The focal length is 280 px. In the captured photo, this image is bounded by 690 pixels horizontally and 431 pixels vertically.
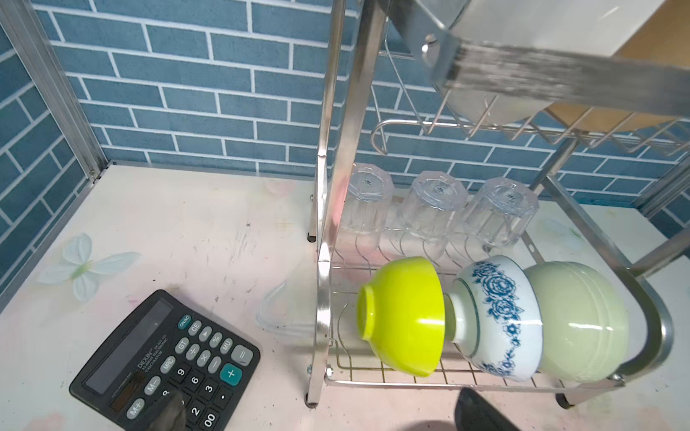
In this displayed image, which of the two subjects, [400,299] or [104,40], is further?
[104,40]

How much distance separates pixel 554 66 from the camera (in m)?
0.09

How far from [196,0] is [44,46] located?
24.5cm

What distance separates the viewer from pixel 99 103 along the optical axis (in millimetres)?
468

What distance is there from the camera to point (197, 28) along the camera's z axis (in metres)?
0.42

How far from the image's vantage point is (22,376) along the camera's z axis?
0.26 metres

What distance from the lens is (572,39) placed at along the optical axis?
11.6 cm

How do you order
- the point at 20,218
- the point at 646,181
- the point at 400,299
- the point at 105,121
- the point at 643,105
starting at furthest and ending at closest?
the point at 646,181 → the point at 105,121 → the point at 20,218 → the point at 400,299 → the point at 643,105

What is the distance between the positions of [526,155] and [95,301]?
0.78m

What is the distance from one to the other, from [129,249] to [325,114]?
33.8 centimetres

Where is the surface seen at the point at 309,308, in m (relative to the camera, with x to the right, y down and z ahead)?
(-0.051, 0.121, 0.378)

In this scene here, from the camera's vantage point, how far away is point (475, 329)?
0.901 ft

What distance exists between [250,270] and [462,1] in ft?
1.20

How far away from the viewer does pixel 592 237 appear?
34.4 cm

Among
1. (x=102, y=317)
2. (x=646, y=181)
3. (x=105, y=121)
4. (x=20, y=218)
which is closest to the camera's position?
(x=102, y=317)

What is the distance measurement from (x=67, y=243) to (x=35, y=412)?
222mm

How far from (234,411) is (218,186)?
35.8 cm

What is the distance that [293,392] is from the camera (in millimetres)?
303

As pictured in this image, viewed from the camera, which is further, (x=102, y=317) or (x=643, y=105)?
(x=102, y=317)

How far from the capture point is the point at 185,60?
1.453 ft

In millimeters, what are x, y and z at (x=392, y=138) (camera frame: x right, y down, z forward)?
(87, -135, 568)

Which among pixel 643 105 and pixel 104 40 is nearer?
pixel 643 105

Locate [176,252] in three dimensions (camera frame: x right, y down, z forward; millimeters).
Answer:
(-255, 52, 399)
